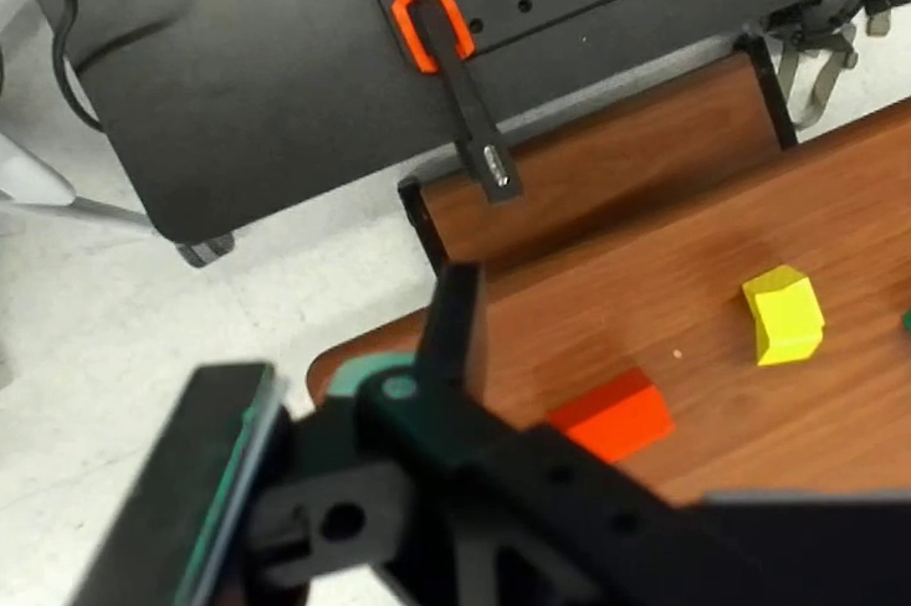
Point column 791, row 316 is 0.039 m above the work surface.
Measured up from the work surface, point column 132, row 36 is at 0.000 m.
